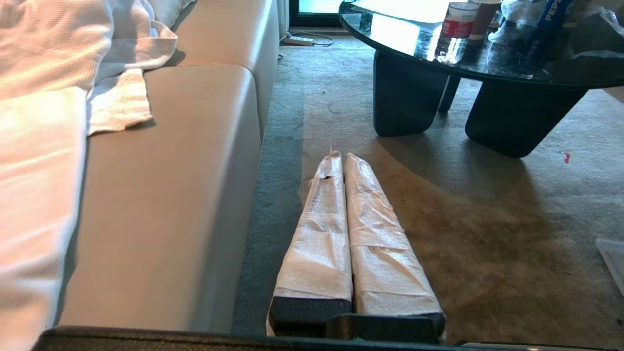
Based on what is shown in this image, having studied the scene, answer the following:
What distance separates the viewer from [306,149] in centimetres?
119.6

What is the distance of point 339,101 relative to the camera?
57.36 inches

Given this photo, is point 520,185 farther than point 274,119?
No

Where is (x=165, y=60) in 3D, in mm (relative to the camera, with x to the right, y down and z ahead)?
(-341, -282, 728)

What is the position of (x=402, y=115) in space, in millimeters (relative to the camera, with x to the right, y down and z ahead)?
(348, -251, 1198)

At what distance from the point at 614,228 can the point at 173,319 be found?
122.3 cm

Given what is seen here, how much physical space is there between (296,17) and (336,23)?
278 mm

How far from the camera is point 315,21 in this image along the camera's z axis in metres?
2.180

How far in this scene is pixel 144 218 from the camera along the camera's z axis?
1.270ft

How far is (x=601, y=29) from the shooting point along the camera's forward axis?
0.885 m

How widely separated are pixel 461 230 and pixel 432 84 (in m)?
0.527

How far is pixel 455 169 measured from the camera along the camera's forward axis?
112.3 cm

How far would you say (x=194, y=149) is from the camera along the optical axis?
19.39 inches

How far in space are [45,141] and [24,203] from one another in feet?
0.398

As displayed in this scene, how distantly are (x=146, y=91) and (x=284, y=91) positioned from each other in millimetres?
985

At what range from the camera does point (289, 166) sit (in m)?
1.121

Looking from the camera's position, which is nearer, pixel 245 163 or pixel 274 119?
pixel 245 163

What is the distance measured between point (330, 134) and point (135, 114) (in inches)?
33.02

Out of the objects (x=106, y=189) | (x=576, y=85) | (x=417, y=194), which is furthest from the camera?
(x=417, y=194)

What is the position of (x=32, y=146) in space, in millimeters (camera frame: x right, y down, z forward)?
(-395, -51, 444)

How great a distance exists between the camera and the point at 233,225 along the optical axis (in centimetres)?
53.4

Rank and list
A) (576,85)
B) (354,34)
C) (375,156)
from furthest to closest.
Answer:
(375,156), (354,34), (576,85)
